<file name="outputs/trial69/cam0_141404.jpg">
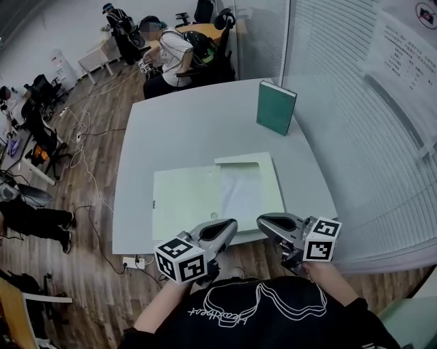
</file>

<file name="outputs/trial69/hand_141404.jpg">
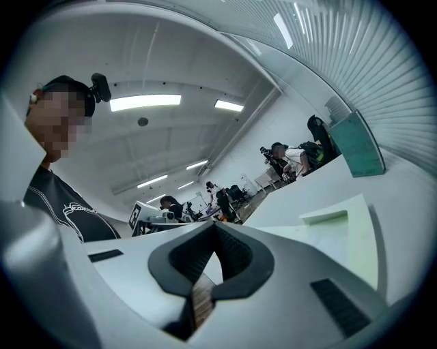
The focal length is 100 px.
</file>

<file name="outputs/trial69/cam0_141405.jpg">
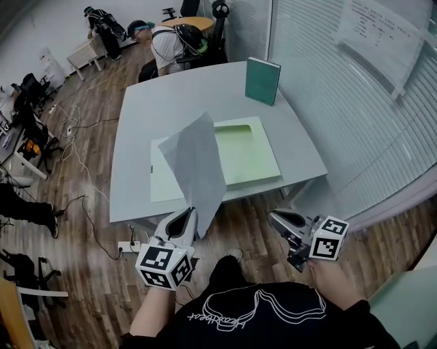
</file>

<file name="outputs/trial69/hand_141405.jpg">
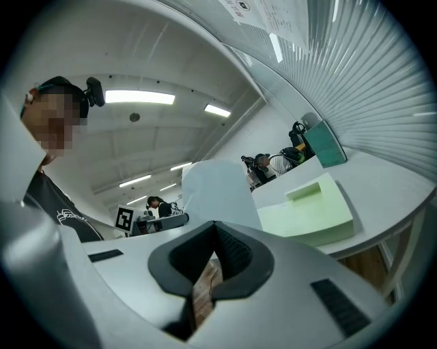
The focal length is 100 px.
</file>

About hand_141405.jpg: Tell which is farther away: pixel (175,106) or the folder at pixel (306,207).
Pixel (175,106).
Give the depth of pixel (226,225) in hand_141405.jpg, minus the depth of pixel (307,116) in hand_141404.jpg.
-2.60 m.
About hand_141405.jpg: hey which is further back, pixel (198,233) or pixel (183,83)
Pixel (183,83).
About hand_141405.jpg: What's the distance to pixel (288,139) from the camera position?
Around 3.51 m.
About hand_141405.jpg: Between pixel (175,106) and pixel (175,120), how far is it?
Around 0.60 m.
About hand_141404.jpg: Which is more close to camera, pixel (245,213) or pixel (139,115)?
Pixel (139,115).
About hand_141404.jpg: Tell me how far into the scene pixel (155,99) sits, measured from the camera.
Around 1.51 m.
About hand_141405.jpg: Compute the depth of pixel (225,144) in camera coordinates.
Around 5.47 m.
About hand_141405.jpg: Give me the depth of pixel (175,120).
Around 3.42 m.
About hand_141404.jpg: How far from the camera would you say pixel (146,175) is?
Around 4.64 m.
